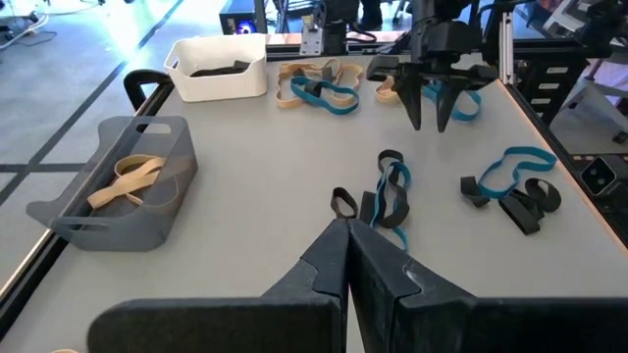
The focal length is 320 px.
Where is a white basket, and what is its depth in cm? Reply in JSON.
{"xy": [201, 53], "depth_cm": 72.0}
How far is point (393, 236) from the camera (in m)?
0.404
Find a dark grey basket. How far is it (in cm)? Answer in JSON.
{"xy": [123, 226], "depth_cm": 36.3}
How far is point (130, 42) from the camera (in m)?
3.031
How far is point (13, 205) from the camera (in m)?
1.613
